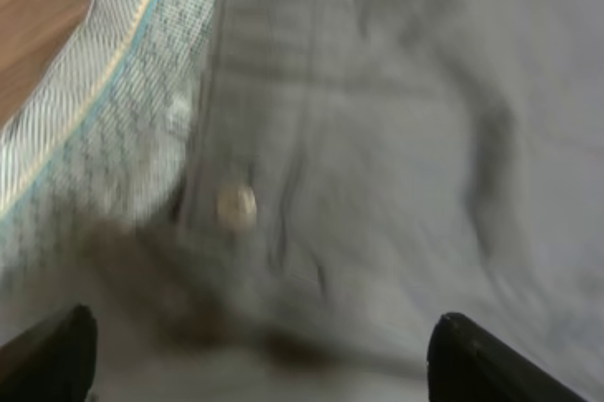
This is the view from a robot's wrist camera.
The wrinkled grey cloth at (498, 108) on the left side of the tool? nope
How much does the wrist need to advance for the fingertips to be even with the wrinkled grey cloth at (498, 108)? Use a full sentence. Moving straight along its axis, the tool tip reaches the level of the wrinkled grey cloth at (498, 108) after 127 mm.
